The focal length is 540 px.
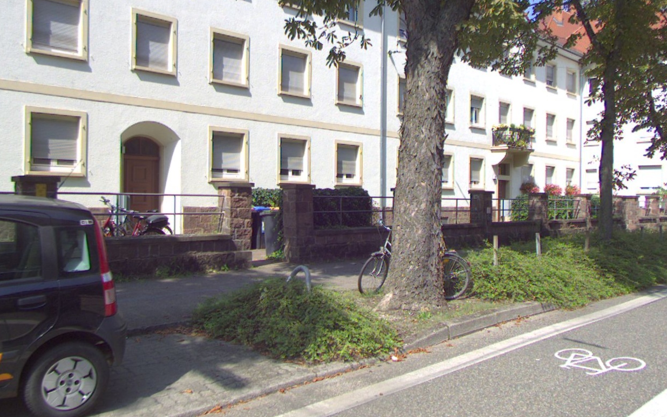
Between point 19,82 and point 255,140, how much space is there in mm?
7239

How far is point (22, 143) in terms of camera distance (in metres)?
12.8

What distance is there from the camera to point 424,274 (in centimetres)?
711

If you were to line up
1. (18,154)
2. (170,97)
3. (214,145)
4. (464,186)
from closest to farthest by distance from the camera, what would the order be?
1. (18,154)
2. (170,97)
3. (214,145)
4. (464,186)

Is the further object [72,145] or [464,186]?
[464,186]

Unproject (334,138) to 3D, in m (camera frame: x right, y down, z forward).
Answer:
(0.02, -2.52, 20.20)

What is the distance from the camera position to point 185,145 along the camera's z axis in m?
15.9

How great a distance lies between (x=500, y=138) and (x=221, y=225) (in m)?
20.9

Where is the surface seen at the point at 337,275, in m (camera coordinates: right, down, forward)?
(0.05, 1.16, 9.72)

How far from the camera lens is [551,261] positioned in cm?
912

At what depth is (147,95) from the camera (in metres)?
15.0

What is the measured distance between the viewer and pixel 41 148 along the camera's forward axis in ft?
43.4

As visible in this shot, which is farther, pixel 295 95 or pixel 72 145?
pixel 295 95

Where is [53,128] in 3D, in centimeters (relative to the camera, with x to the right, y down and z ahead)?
(-729, -200, 1341)

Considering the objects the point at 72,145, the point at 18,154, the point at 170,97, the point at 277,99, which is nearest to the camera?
the point at 18,154

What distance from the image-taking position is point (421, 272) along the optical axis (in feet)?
23.3

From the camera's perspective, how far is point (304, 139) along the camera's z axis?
63.3ft

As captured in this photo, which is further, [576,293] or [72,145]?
[72,145]

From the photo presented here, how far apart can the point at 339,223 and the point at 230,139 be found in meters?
6.37

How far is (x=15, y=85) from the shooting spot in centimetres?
1260

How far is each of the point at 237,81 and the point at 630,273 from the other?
40.3 ft

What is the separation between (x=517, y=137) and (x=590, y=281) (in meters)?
22.0

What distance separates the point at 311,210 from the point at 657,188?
94.6 ft
